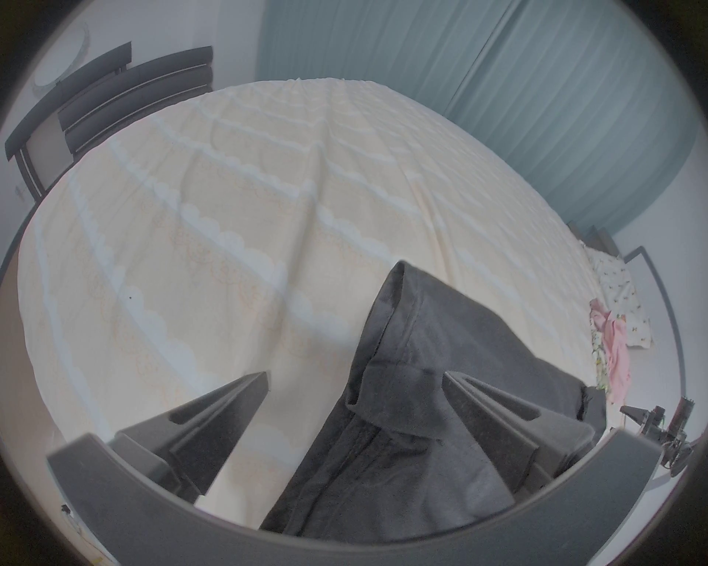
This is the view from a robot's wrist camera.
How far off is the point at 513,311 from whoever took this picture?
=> 0.188 m
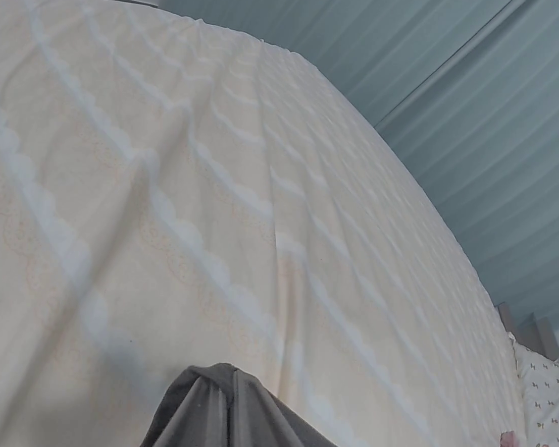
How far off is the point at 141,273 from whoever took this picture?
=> 0.128 m
